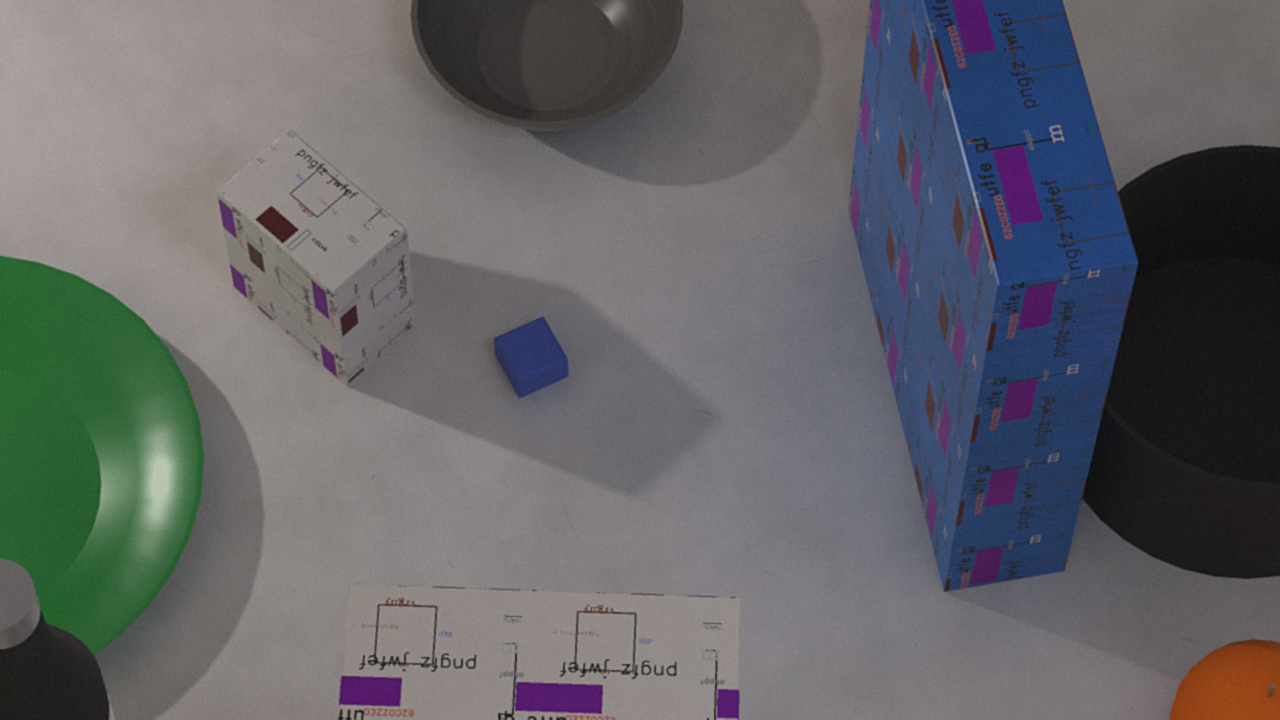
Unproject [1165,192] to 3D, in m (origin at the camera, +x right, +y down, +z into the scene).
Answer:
(0.234, -0.075, 1.735)

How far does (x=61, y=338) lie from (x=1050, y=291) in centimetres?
50.3

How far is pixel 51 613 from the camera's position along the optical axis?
1.706 m

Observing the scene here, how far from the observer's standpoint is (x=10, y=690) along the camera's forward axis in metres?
1.506

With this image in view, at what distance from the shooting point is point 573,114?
5.996 feet

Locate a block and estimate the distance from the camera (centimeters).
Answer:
(531,357), 175.5 centimeters

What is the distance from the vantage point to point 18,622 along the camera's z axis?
1.461 metres

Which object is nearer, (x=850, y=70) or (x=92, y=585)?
(x=92, y=585)

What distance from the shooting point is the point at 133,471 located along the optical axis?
1.738m

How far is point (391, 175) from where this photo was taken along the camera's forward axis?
1822 mm

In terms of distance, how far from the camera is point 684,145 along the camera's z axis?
1.831 m

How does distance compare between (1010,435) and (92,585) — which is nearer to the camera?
(1010,435)

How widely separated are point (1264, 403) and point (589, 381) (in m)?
0.306

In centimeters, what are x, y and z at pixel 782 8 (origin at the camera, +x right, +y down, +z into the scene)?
(6.8, -16.9, 186.7)

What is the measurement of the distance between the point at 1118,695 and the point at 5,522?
49.8 cm

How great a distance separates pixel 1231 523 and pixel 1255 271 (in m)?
0.166

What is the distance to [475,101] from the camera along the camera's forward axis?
1819 mm

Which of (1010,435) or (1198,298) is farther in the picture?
(1198,298)
